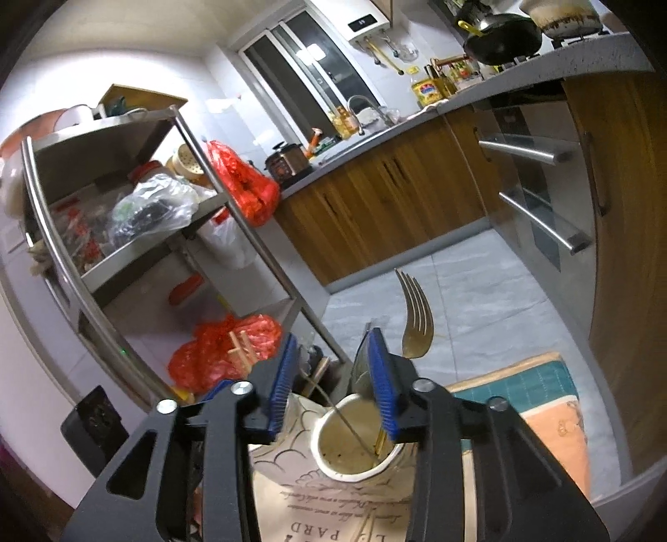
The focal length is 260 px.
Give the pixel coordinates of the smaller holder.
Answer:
(354,455)

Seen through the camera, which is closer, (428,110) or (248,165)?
(428,110)

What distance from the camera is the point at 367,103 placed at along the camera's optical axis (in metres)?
1.614

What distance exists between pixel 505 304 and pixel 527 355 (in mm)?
275

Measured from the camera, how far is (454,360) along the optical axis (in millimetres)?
835

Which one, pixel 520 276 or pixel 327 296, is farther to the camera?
pixel 327 296

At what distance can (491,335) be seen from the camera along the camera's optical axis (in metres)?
0.812

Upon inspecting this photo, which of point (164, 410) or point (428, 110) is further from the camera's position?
point (428, 110)

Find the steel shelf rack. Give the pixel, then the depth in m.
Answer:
(139, 252), 0.424 m

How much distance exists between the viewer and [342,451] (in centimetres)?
17.7

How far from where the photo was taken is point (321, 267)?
1730mm

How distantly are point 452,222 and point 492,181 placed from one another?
1.555ft

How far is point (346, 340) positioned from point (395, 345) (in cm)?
31.4

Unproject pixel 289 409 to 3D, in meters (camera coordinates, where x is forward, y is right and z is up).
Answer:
(0.179, -0.035, -0.104)

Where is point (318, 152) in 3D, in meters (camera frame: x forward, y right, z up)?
(1.876, -0.125, 0.977)

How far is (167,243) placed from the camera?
0.848 metres

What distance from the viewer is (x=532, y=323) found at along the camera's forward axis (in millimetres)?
716

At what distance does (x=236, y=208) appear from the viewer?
750 millimetres

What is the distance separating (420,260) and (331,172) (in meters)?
0.755
